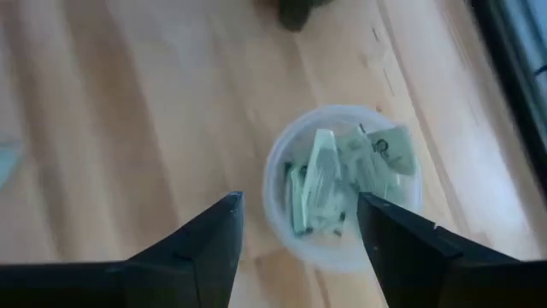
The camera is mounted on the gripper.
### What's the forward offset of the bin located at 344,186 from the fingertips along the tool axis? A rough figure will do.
Looks like 65 mm.

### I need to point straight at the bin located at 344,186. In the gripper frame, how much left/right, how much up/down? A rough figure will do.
The gripper should go 33 mm right and 26 mm down.

